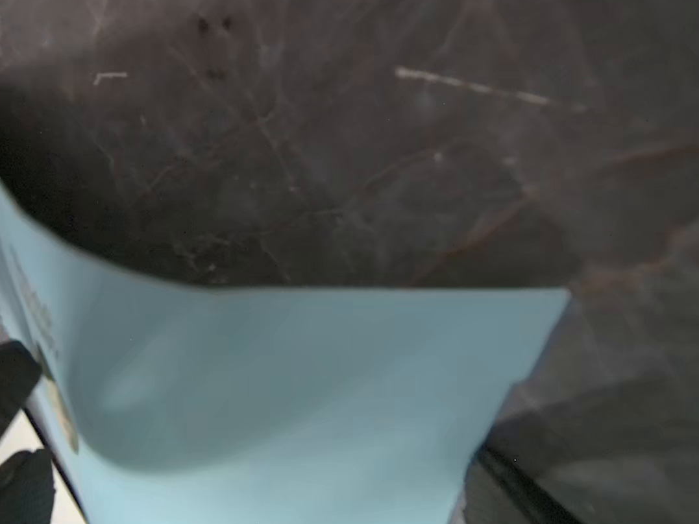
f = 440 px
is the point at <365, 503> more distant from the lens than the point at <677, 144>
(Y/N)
Y
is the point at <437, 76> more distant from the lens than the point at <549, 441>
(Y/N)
N
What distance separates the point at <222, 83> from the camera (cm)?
9.2 cm
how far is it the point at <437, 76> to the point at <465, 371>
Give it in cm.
5.5 cm
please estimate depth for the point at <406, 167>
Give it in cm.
8.5 cm
